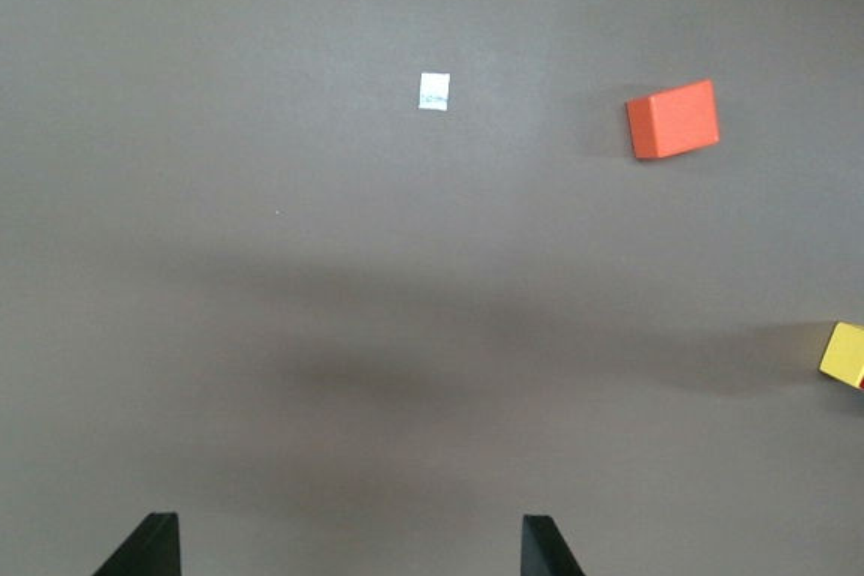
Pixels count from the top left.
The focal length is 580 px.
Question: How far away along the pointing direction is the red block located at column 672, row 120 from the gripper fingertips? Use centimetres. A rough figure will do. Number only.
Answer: 30

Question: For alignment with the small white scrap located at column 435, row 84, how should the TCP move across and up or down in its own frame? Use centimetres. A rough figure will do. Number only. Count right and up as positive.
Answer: [+5, +22]

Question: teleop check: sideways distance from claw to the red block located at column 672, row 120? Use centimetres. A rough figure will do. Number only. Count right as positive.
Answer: +23

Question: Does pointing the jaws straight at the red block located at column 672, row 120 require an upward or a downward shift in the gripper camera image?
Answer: up

